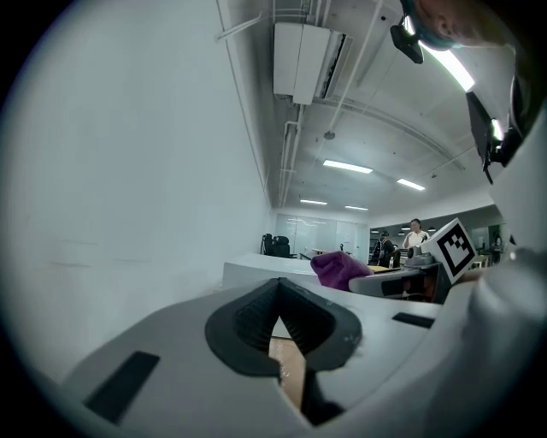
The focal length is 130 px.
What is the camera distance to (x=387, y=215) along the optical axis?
4.649m

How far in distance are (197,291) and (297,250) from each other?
183.25 inches

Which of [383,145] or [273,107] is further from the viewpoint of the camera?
[383,145]

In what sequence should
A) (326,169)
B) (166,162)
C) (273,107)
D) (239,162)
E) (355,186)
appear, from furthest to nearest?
(355,186)
(326,169)
(273,107)
(239,162)
(166,162)

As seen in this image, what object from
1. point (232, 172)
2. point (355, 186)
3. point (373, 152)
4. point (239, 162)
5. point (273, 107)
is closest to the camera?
point (232, 172)

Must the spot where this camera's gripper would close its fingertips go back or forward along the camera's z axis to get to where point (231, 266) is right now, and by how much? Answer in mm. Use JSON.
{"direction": "forward", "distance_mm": 299}

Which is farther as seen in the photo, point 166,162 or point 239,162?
point 239,162

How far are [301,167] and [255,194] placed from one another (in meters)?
2.622

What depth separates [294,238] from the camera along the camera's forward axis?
5.081 metres

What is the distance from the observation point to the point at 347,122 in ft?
7.266

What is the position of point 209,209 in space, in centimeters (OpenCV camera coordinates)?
(-40.9, -5.2, 75.6)

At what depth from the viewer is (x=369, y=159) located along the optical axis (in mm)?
3083

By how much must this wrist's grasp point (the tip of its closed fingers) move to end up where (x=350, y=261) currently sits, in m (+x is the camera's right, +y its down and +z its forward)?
(0.106, 0.013, 0.062)

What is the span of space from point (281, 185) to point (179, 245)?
11.400 feet

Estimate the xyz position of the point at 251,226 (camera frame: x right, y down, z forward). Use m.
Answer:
(-0.384, 0.144, 2.078)

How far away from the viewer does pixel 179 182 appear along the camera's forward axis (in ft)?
1.526

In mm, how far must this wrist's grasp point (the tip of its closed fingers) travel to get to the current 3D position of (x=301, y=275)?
311

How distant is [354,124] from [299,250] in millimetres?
4428

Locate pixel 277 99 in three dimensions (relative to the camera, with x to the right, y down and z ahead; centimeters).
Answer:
(3.6, -200.6, 174.1)

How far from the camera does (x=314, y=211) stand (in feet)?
17.053

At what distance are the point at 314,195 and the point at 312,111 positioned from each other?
3.493 m

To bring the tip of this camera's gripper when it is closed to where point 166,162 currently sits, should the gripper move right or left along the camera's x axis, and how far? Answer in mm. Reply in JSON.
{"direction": "left", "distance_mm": 408}

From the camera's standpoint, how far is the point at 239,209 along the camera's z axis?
1373mm

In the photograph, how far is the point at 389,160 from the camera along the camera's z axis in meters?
2.828

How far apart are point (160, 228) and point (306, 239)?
5.034 m

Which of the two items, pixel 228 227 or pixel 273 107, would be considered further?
pixel 273 107

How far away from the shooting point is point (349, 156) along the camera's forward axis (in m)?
3.214
